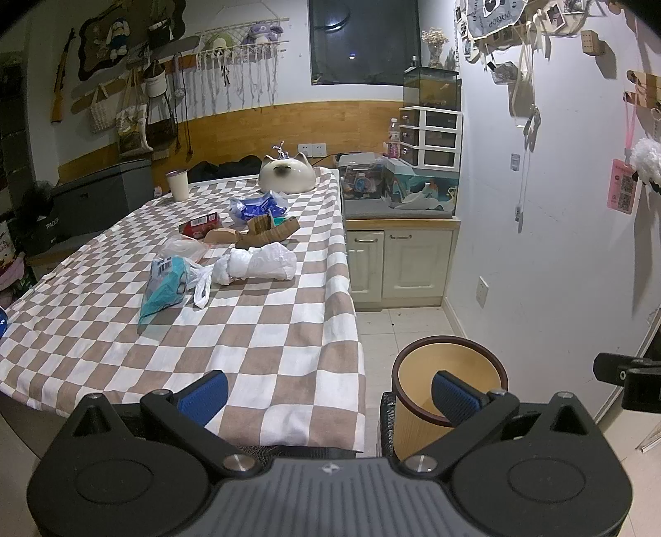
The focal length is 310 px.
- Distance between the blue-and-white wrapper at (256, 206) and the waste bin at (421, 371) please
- I get 55.0 centimeters.
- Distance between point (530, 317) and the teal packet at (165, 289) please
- I get 94.4 centimeters.
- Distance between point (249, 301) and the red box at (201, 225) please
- I get 27.8 centimeters.
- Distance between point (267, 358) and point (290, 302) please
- I get 10.4 centimeters.
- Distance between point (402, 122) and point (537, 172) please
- I get 84.5 centimeters.
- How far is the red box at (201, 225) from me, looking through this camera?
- Maybe 56.5 centimeters.
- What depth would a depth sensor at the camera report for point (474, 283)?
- Roughly 124.0 centimeters from the viewpoint.
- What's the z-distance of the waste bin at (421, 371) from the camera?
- Maybe 70.7 centimeters.
